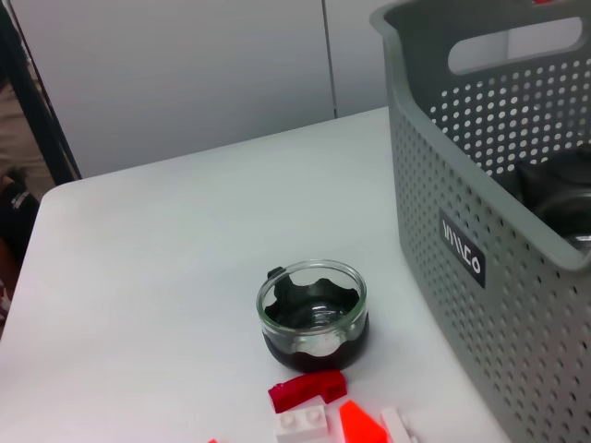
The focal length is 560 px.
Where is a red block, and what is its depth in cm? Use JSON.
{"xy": [329, 385], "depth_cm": 35.9}
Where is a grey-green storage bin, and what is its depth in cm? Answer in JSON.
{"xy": [505, 286], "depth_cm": 26.7}
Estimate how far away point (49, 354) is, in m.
0.440
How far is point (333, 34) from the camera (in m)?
0.748
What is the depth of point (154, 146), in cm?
81.1
